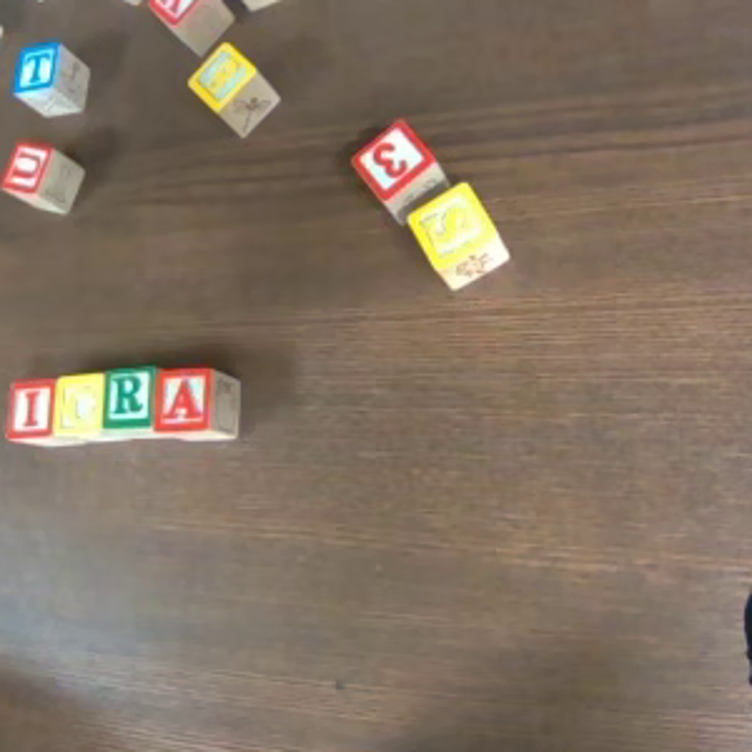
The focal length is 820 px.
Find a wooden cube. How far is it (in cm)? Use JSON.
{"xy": [41, 179], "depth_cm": 46.2}
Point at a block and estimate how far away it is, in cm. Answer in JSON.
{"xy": [454, 229], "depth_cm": 35.1}
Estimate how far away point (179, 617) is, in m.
0.39
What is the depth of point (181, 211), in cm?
45.2
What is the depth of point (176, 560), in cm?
39.8
